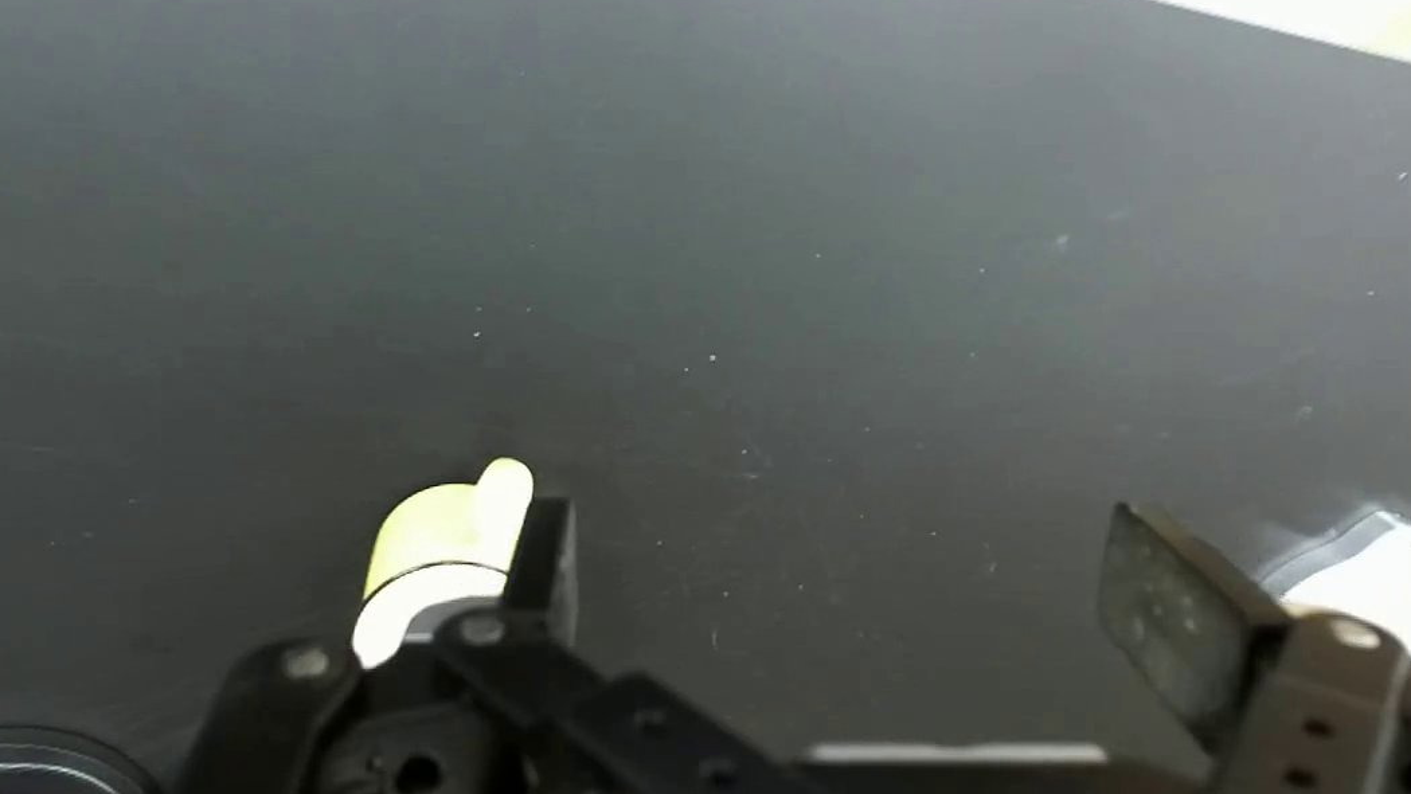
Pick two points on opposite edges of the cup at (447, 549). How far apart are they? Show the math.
Physical span: about 9.1 cm
Endpoints: (361, 599), (530, 503)
Apparent span = sqrt((530 - 361)^2 + (599 - 503)^2) = 194 px
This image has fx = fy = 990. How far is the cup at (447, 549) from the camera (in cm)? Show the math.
Distance from the camera = focal length * physical span / apparent span = 990 * 9.1 / 194 = 46.4 cm
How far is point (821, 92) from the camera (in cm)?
46.4
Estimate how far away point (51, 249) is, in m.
0.44
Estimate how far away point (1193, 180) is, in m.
0.52
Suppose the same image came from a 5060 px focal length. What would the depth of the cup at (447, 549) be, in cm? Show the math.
Distance from the camera = focal length * physical span / apparent span = 5060 * 9.1 / 194 = 237.4 cm
